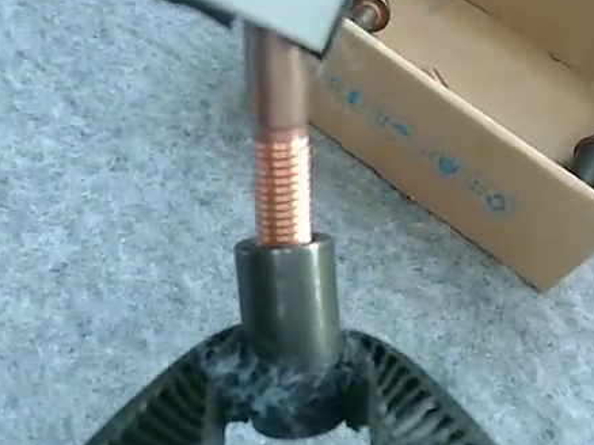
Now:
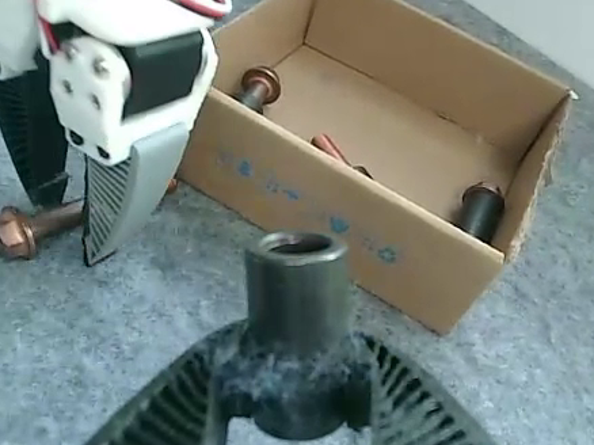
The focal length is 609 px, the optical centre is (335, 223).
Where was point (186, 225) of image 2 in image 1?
hidden
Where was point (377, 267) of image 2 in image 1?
[482, 214]
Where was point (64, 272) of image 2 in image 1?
[166, 187]
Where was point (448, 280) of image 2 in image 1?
[560, 234]
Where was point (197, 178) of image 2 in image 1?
hidden
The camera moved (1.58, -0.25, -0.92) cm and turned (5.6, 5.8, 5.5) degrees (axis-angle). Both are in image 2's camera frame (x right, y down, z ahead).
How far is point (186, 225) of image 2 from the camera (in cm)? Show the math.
Same point in image 1: hidden, so can't triangulate
Depth ≈ 25.6 cm
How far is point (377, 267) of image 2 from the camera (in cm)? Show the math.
Same point in image 1: (482, 214)
Lens distortion: small
Without the rotation = (482, 214) rotated by (-5.6, -5.8, -5.5) degrees = (420, 262)
Parallax in x = 420 − 377 = 43 px
Pixels from centre = 420 − 335 = 85 px
Depth = (focal length × move right − pixels from centre × move ahead) / parallax = (609 × 1.58 − 85 × (-0.92)) / 43 = (962.22 − (-78.2)) / 43 = 1040.42 / 43 = 24.2 cm
